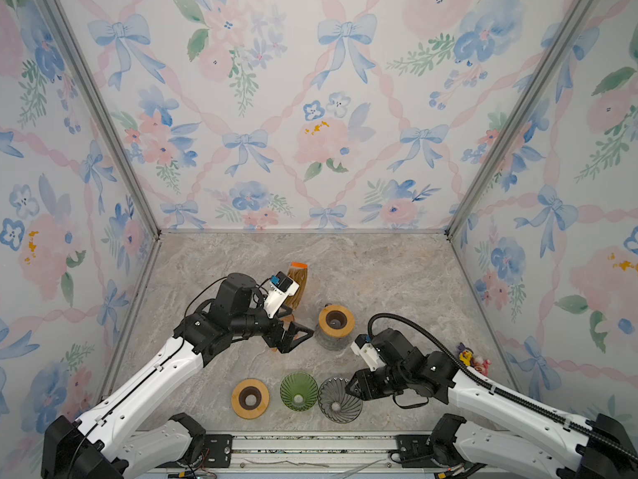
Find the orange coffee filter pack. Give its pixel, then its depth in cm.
(298, 272), 101.0 cm
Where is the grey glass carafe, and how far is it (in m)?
(330, 342), 0.897 m
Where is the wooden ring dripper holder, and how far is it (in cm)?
(344, 331), 85.2 cm
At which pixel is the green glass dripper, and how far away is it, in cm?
(299, 392), 83.2 cm
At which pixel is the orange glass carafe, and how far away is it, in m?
(287, 321), 0.639 m
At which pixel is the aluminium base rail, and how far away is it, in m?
(259, 465), 0.741 m
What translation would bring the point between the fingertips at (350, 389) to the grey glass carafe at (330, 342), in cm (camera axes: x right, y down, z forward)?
-3.6, -9.2, 11.0
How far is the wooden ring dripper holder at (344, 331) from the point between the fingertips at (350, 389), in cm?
14.9
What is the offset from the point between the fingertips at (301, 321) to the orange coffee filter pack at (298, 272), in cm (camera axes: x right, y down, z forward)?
0.4, -10.6, 29.0
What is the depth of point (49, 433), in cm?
40.2
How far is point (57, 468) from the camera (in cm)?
40.5
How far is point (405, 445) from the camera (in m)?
0.762
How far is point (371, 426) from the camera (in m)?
0.799
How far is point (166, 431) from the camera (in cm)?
60.7
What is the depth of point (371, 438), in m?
0.788
